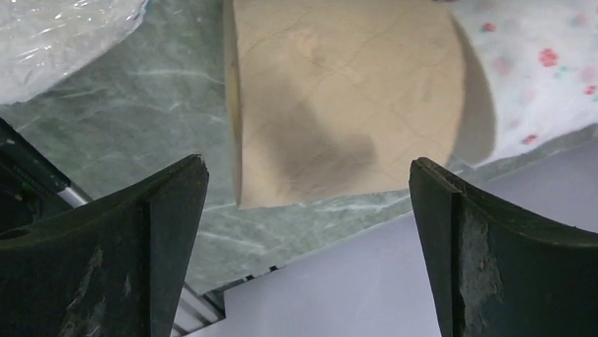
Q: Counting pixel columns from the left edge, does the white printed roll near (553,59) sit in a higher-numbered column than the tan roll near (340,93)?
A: yes
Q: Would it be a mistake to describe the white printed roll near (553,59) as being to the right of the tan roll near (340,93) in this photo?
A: no
